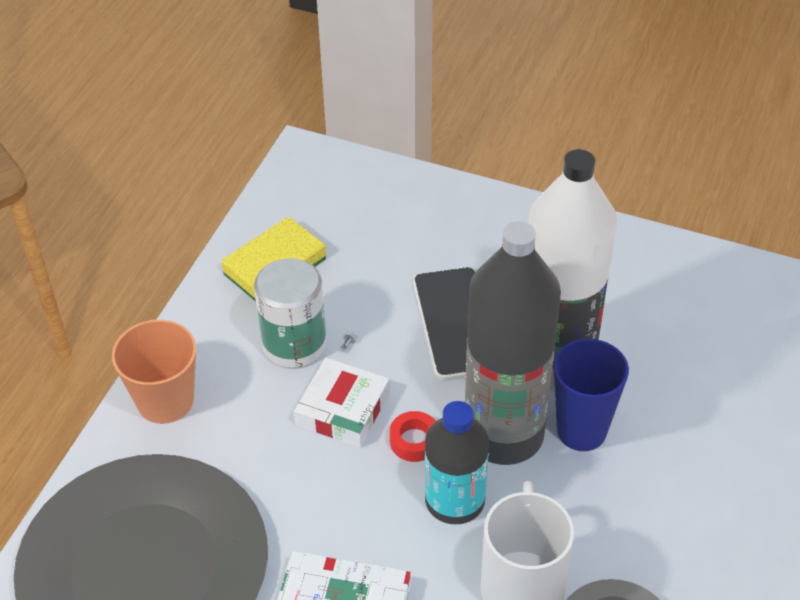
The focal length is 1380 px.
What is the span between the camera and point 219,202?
116.54 inches

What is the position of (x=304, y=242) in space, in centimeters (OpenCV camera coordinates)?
(-11.5, -6.9, 165.6)

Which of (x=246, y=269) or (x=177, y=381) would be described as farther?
(x=246, y=269)

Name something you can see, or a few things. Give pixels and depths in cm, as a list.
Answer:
- box [342,402]: 149.5 cm
- cup [157,362]: 153.2 cm

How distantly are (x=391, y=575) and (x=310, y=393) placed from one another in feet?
0.786

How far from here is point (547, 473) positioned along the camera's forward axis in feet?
4.805

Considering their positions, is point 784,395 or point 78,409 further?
point 78,409

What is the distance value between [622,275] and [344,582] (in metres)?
0.533

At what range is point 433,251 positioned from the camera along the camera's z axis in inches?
66.11

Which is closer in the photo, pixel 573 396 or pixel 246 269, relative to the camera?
pixel 573 396

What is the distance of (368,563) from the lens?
54.93 inches

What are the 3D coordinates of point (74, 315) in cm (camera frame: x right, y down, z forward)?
(-65.0, 3.1, 275.4)

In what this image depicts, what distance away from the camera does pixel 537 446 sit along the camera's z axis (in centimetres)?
147.4

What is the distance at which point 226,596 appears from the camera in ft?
4.462

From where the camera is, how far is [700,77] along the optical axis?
321.5 cm

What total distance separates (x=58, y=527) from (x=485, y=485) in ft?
1.442

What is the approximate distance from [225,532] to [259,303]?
9.90 inches

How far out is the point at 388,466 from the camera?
1473 millimetres
